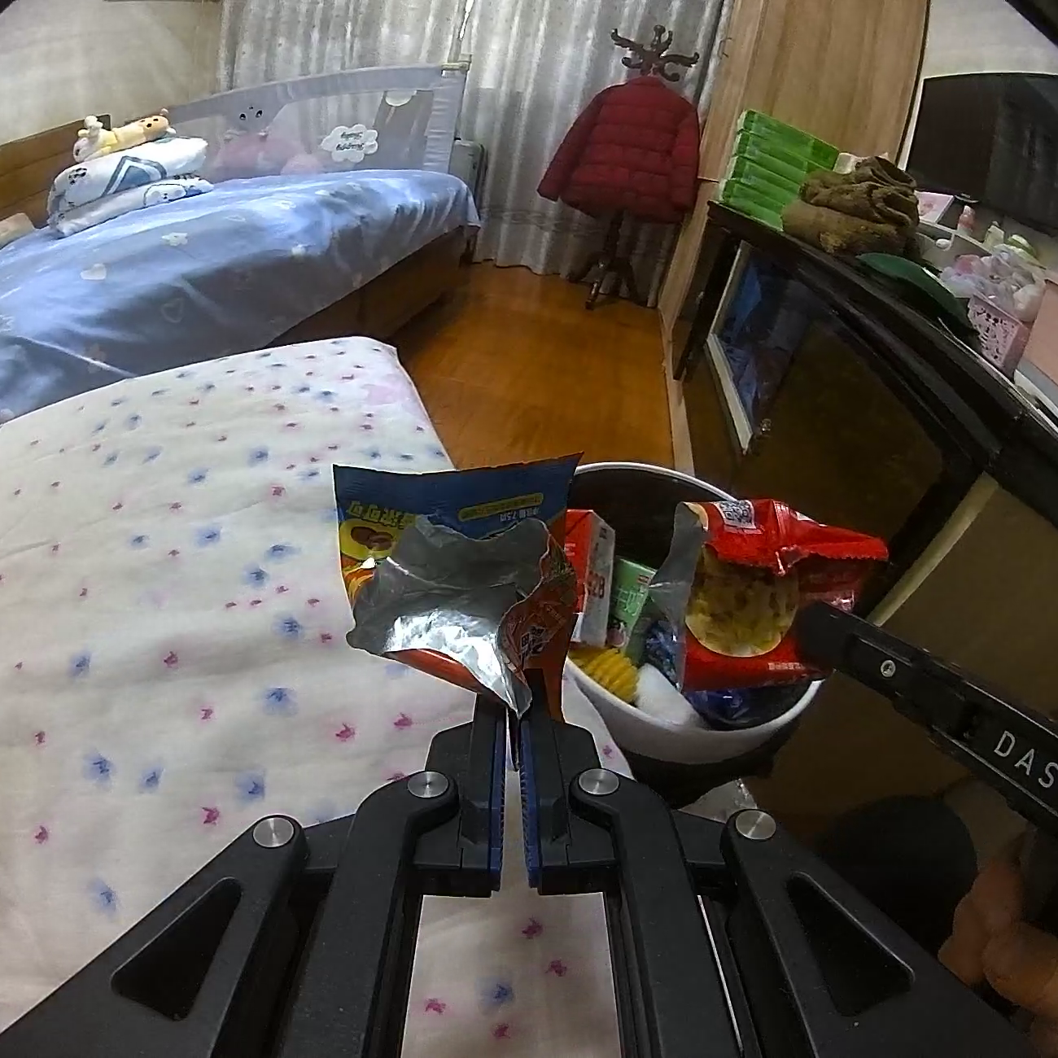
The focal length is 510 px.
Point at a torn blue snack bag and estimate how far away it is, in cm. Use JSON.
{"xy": [458, 574], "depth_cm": 11.3}
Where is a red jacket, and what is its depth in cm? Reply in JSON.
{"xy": [630, 152], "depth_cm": 148.9}
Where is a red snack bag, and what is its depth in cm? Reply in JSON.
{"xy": [743, 563], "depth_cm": 15.0}
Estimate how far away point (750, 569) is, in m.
0.152
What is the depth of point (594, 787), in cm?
7.7
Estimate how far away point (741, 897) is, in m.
0.052
